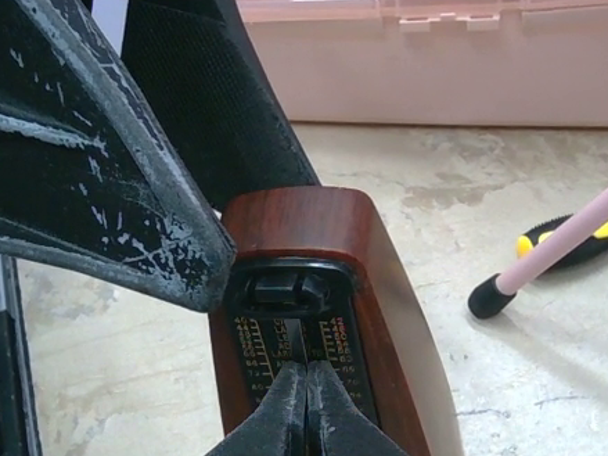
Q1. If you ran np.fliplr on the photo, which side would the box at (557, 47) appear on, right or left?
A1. left

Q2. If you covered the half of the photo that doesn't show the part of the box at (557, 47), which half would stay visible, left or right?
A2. right

